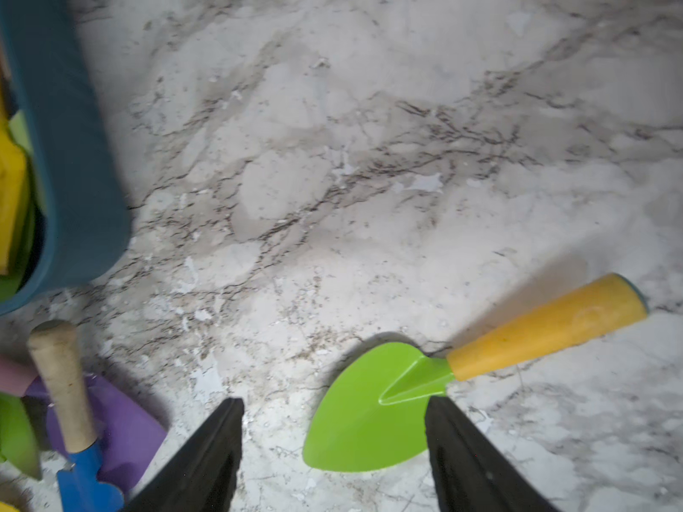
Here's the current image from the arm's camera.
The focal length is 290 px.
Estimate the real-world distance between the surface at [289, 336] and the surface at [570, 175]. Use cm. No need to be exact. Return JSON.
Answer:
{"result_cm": 21}
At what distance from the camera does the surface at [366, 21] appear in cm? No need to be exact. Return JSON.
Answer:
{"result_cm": 19}
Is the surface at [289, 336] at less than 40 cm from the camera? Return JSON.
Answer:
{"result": true}
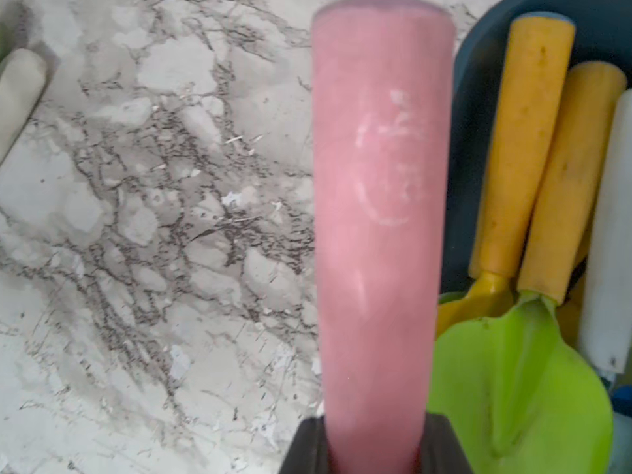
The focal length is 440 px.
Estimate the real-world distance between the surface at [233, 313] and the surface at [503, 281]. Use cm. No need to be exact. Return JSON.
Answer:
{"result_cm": 15}
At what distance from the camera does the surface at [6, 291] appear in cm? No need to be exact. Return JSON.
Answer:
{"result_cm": 30}
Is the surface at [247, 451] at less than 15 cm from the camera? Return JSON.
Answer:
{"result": false}
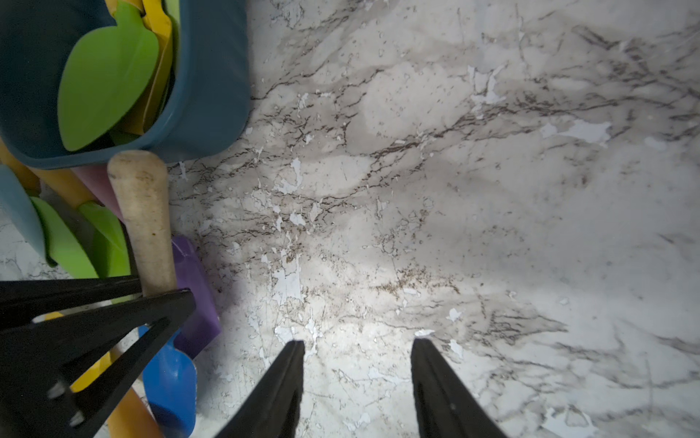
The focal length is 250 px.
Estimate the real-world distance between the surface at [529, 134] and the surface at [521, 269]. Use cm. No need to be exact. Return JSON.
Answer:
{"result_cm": 7}
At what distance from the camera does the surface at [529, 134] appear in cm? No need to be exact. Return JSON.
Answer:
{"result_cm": 14}
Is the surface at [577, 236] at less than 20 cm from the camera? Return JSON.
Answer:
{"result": true}
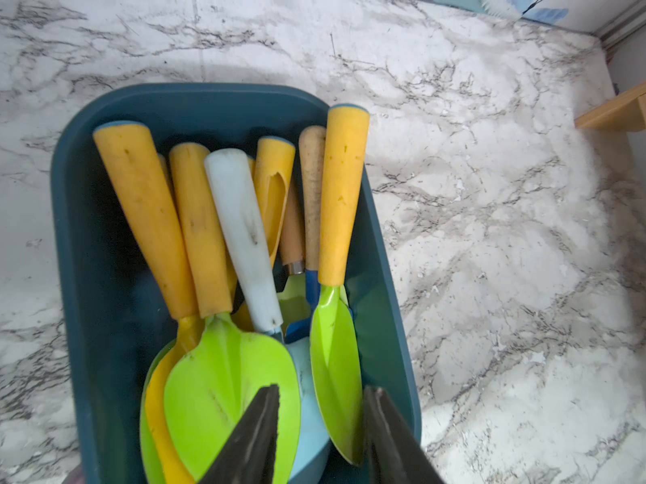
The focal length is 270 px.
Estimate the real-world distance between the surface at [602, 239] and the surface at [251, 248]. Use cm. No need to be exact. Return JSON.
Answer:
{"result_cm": 45}
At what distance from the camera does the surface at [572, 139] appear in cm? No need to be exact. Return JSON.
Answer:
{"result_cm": 37}
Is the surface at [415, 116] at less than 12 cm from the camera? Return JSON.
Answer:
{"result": false}
